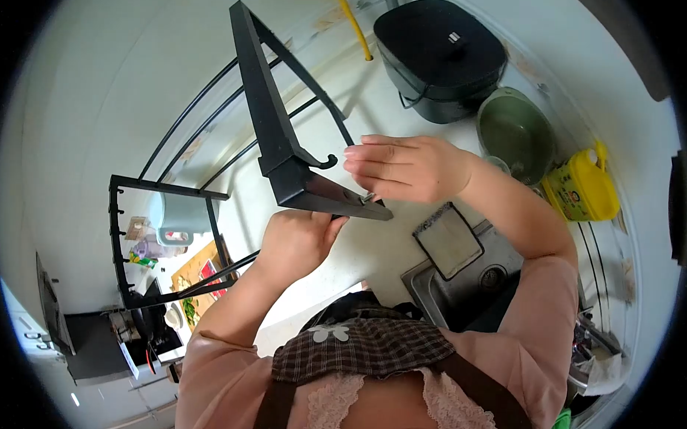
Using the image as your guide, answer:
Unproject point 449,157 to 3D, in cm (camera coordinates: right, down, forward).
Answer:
(11.0, -5.9, 21.4)

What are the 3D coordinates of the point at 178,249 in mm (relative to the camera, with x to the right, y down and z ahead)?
(-688, 151, 762)

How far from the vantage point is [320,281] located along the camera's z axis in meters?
0.599

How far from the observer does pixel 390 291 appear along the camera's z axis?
539mm

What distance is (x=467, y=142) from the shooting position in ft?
1.567

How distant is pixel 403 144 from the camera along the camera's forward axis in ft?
0.713

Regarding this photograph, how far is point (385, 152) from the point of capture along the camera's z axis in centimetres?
21.7

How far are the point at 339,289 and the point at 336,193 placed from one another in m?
0.445

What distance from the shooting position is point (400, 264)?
538 mm

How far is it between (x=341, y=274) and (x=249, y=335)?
324mm

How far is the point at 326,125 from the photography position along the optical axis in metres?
0.677

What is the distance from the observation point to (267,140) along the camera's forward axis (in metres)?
0.137

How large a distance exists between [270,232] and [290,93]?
0.533 meters

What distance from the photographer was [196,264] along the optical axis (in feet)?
2.521

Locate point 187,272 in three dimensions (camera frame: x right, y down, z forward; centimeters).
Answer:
(-66.8, 25.6, 78.7)

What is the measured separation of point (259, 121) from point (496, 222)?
280 millimetres

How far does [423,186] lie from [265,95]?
0.166 metres
